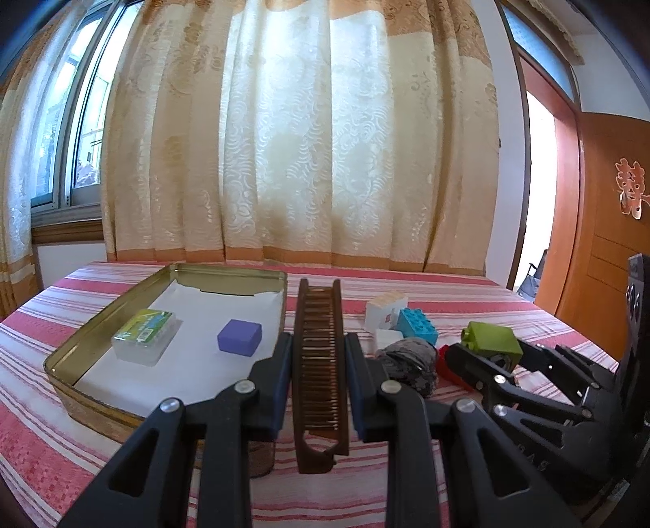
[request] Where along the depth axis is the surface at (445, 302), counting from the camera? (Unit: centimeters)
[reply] 44.5
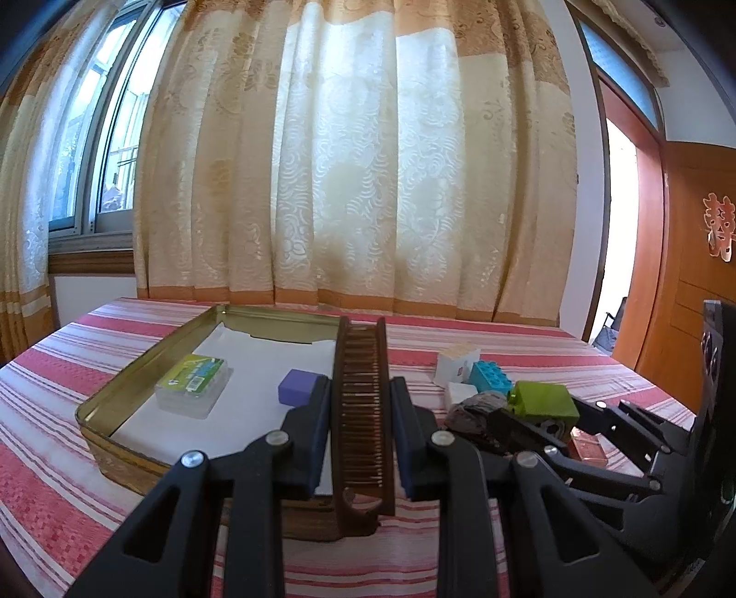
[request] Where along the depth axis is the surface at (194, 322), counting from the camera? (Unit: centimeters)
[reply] 30.3
